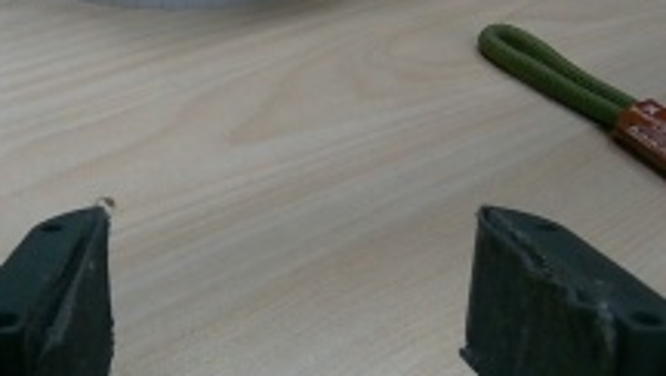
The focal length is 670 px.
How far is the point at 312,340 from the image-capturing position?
164 millimetres

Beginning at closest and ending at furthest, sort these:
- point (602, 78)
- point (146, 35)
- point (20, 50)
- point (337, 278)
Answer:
point (337, 278)
point (20, 50)
point (146, 35)
point (602, 78)

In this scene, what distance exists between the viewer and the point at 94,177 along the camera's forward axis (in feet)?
0.617

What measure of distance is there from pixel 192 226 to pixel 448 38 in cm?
15.5

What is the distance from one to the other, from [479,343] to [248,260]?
0.089 meters

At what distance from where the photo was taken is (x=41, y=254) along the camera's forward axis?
0.079 meters

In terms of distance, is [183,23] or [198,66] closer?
[198,66]

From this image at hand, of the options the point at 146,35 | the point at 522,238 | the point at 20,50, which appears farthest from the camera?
the point at 146,35

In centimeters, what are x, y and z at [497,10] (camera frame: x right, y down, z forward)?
(7.3, -8.0, 31.7)

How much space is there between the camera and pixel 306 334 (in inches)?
6.49

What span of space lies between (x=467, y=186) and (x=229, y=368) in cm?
10.3

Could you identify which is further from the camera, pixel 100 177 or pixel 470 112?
pixel 470 112

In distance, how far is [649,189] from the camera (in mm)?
240

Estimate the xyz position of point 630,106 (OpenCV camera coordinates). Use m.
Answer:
(0.105, -0.029, 0.258)

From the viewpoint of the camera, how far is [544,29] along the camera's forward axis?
1.029 feet

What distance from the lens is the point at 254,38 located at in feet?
0.855

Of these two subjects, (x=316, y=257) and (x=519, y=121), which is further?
(x=519, y=121)

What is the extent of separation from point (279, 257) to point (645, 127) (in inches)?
5.69

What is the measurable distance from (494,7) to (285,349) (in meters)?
0.217

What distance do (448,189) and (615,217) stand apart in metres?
0.053

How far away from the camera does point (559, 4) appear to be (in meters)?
0.335

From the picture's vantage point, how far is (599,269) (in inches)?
3.31

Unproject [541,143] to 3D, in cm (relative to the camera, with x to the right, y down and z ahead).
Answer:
(7.1, -1.5, 24.7)
